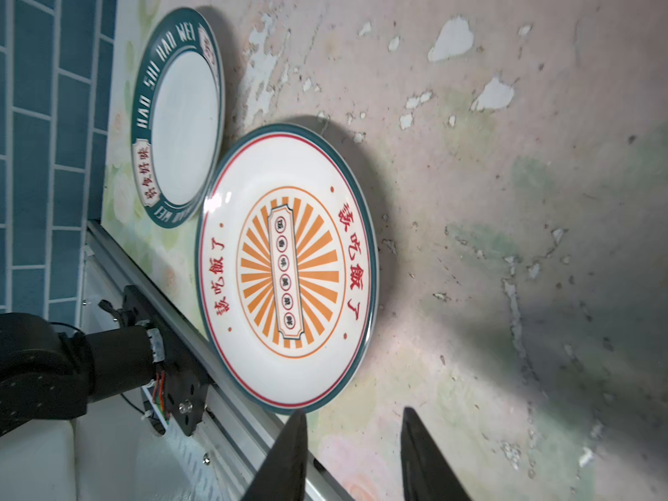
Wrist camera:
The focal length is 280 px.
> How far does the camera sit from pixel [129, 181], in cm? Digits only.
39.0
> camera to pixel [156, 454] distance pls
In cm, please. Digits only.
34.7
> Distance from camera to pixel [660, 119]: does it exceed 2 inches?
Yes
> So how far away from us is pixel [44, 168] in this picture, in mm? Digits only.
445
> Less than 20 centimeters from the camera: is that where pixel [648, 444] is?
Yes
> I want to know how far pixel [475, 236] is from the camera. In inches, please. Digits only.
5.1
